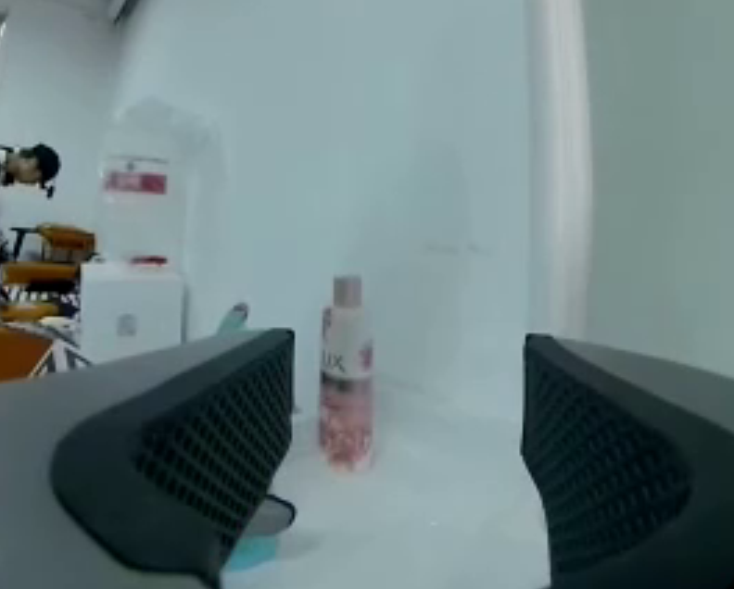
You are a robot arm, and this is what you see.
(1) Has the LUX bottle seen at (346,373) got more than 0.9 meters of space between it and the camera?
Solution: no
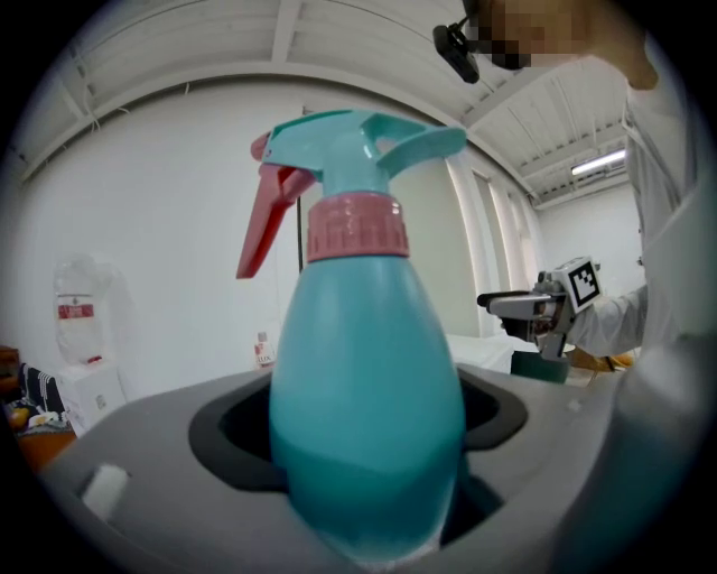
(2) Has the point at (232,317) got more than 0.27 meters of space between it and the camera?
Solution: yes
